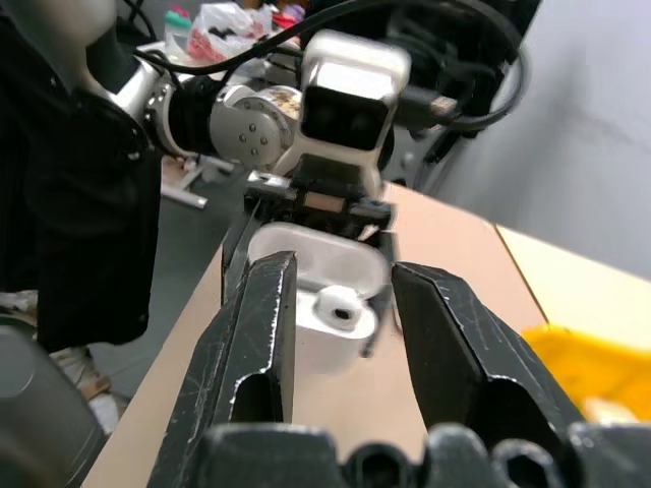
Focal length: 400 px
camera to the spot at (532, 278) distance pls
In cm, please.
Roughly 56 cm
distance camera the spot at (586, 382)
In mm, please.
Roughly 335 mm
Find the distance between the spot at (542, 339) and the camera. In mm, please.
Roughly 310 mm
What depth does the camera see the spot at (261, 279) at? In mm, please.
Roughly 76 mm
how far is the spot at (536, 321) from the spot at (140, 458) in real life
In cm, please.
Roughly 43 cm
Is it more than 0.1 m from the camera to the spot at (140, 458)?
Yes
